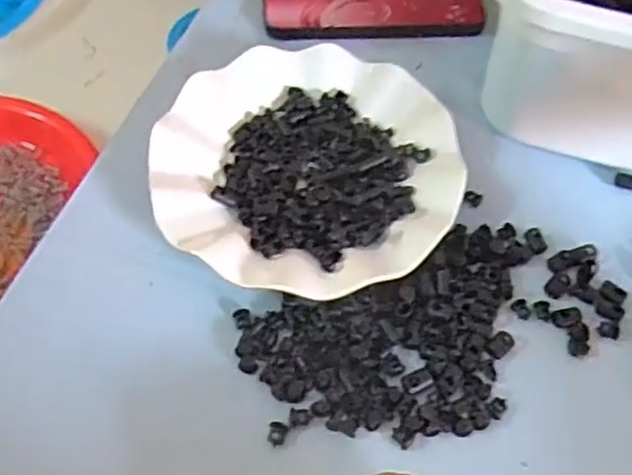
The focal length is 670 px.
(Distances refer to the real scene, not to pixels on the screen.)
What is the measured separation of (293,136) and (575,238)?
0.605ft

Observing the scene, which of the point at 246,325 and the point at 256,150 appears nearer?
the point at 246,325

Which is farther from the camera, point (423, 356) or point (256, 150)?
point (256, 150)

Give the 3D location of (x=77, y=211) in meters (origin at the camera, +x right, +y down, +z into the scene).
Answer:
(-0.142, -0.016, 0.400)

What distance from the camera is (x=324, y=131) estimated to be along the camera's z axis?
43.2cm

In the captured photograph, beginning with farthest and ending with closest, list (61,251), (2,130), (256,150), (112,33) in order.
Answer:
(112,33), (2,130), (256,150), (61,251)

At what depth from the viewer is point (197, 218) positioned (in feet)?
1.262

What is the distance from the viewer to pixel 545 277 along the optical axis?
1.281 ft

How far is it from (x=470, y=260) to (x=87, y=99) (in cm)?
34.8

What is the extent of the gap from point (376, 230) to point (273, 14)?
0.199 m

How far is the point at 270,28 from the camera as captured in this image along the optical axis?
0.483 meters

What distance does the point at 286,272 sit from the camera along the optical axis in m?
0.369

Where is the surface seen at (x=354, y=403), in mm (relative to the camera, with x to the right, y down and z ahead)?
(20, 85, 345)

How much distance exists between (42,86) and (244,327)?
318 millimetres

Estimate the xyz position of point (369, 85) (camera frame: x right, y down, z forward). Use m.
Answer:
(0.035, -0.100, 0.445)

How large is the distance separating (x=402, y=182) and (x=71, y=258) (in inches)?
7.82

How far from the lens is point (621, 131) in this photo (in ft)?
1.373

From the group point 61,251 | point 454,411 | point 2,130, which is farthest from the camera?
point 2,130

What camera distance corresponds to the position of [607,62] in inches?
14.44

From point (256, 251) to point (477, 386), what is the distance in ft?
0.458

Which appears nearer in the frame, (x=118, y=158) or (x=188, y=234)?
(x=188, y=234)

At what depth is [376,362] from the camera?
35.7 cm

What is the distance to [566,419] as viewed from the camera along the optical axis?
13.71 inches
